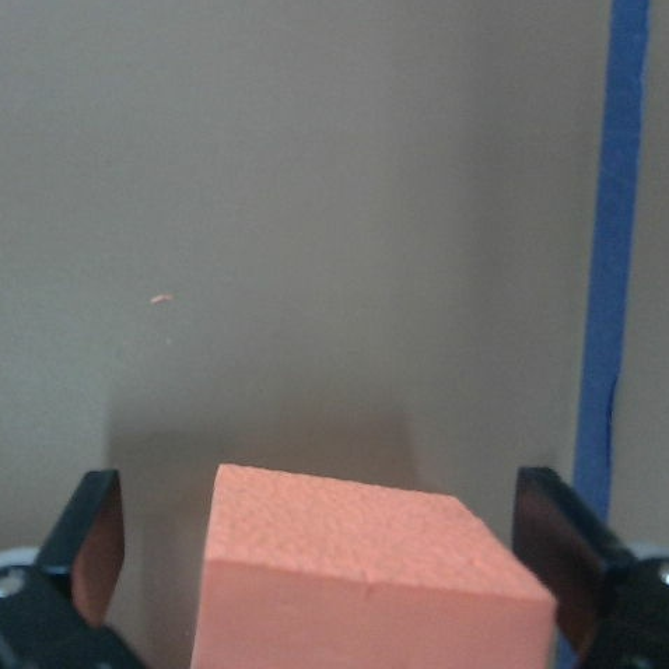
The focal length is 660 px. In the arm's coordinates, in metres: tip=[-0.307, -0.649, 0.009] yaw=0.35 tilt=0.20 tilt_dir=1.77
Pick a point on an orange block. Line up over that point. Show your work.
Orange block: pixel (331, 574)
Spot straight below the gripper: (316, 489)
Gap right in the picture ~ -0.001 m
Gap up in the picture ~ -0.001 m
Picture right, in the arm's axes = (cos(yaw), sin(yaw)) = (cos(0.35), sin(0.35)) = (0.939, 0.343)
Picture up, in the arm's axes = (-sin(yaw), cos(yaw)) = (-0.343, 0.939)
Move = gap right * picture right + gap up * picture up = -0.001 * (0.939, 0.343) + (-0.001) * (-0.343, 0.939) = (-0.001, -0.001) m
New position = tip + move = (-0.307, -0.649) + (-0.001, -0.001) = (-0.308, -0.650) m
Distance to move = sqrt((-0.001)**2 + (-0.001)**2) = 0.001 m
Already lined up (within 0.02 m)? 0.001 < 0.02, so yes
